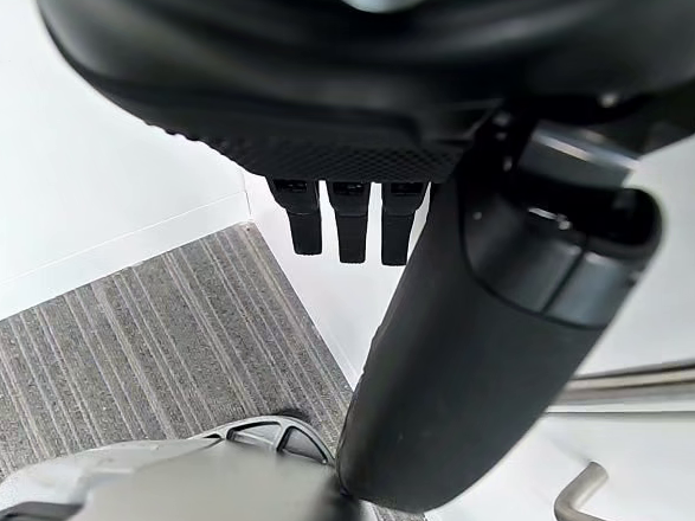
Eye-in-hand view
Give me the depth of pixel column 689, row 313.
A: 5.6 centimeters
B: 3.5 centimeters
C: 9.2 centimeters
C
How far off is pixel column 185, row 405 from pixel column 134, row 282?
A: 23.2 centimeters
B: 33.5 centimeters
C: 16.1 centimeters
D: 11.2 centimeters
A
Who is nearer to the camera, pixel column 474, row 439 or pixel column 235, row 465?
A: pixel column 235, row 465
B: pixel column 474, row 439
B
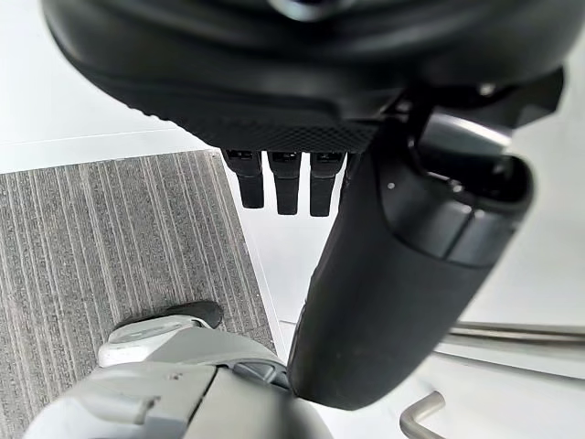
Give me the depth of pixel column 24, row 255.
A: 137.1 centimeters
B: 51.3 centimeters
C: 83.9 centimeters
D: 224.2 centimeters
B
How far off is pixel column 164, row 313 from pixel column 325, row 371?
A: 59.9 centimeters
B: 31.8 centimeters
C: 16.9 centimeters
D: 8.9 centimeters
A
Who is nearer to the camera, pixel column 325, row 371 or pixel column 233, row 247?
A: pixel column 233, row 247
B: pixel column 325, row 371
B
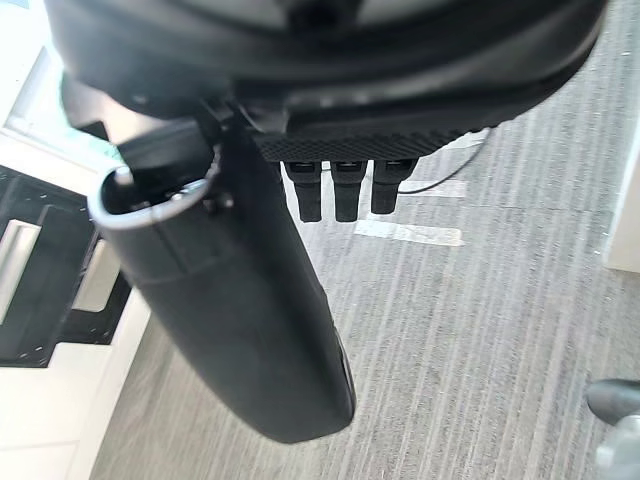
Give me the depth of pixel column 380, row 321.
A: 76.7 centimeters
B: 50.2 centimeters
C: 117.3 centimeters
A
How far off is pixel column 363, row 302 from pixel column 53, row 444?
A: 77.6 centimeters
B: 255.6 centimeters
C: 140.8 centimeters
C
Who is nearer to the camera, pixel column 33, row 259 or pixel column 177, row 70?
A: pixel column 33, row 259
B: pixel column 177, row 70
B
